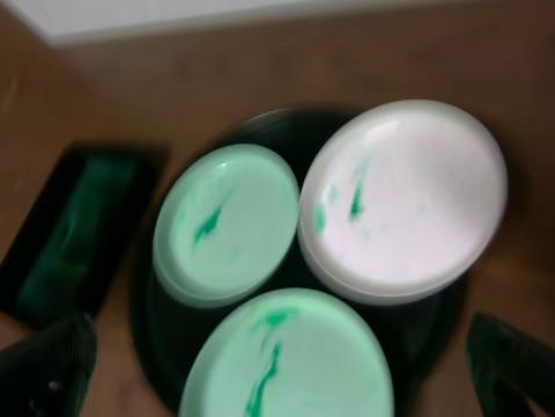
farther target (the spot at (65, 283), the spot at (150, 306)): the spot at (65, 283)
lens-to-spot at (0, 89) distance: 85.7 centimeters
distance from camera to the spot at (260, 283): 39.1 centimeters
